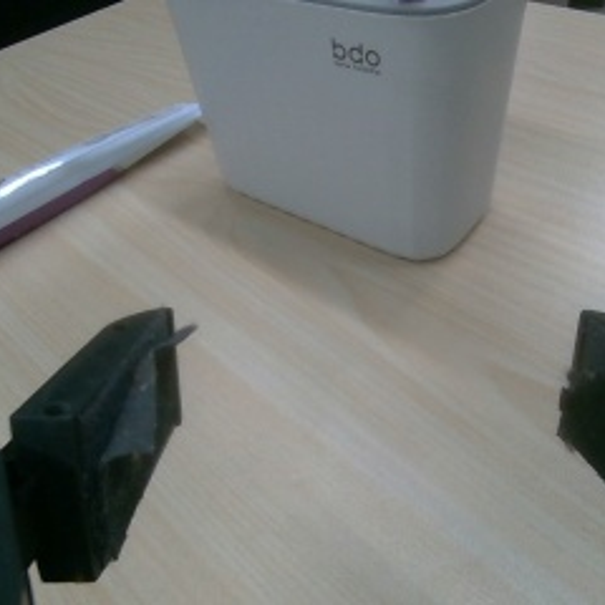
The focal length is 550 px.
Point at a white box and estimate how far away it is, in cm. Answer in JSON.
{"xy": [351, 107], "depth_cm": 21.6}
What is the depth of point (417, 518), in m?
0.18
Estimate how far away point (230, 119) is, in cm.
26.8
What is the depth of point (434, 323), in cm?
23.1
